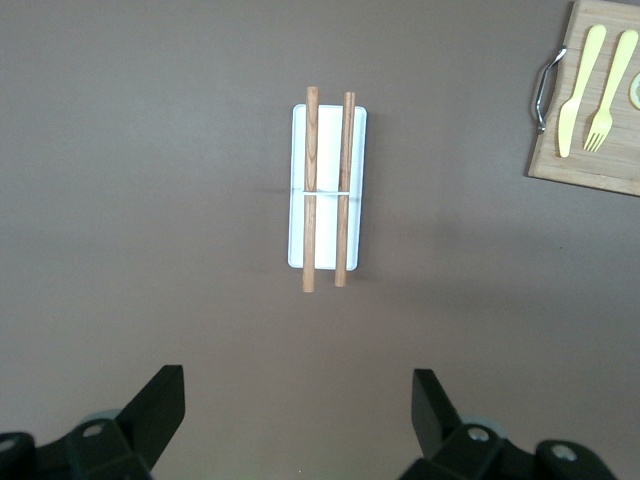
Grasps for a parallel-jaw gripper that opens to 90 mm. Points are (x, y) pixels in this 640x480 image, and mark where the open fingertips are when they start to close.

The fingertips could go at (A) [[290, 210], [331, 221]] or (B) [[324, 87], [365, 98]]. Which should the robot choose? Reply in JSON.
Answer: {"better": "A", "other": "finger_hits_object"}

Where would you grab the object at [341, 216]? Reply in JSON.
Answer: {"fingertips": [[288, 160], [353, 192]]}

